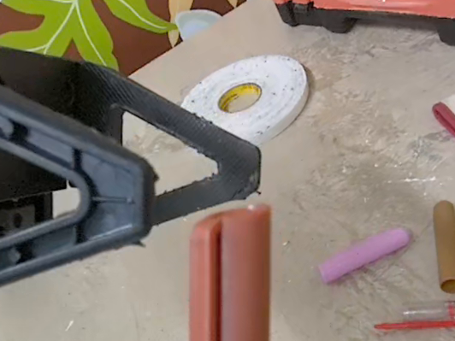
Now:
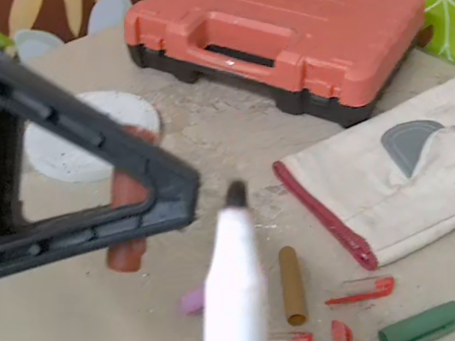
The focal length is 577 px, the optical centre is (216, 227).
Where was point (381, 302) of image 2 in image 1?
out of view
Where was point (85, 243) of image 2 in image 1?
moved
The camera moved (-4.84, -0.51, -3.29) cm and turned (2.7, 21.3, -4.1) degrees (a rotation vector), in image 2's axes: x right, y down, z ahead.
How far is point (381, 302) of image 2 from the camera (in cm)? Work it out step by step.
In image 1: out of view, so can't triangulate
Estimated depth ≈ 39.2 cm
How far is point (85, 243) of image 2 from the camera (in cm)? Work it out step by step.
In image 1: it moved, so can't triangulate
Estimated depth ≈ 16.4 cm
